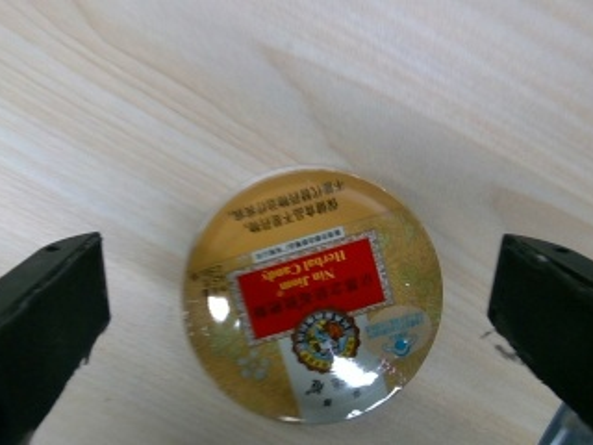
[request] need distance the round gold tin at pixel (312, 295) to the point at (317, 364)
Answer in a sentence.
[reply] It's about 0.019 meters.
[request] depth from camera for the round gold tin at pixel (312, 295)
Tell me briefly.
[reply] 0.108 meters or so.
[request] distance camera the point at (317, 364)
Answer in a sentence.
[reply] That's 0.109 meters.
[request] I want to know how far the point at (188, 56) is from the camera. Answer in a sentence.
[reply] Its depth is about 0.121 meters.
